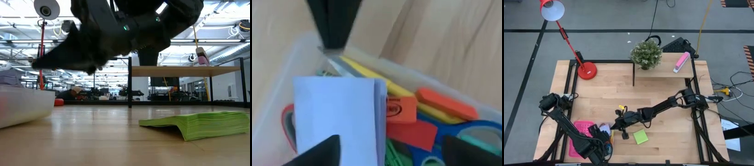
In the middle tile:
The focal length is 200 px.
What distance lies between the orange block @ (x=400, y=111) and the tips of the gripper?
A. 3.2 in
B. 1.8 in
B
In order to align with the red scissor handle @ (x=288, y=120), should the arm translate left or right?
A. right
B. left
B
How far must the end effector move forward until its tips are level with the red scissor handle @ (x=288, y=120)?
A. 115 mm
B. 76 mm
B
